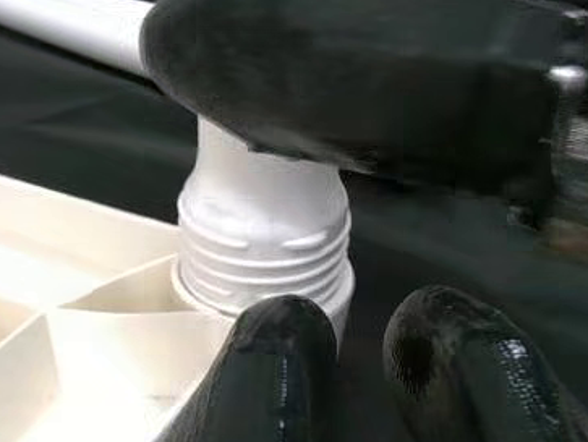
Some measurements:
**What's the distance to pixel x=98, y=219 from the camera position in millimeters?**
~206mm.

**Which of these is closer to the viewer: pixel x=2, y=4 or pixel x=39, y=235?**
Pixel x=39, y=235.

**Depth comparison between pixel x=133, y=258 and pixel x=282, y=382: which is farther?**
Pixel x=133, y=258.

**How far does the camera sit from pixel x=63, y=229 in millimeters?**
~217mm.

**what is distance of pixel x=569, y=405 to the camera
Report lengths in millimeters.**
~65mm.

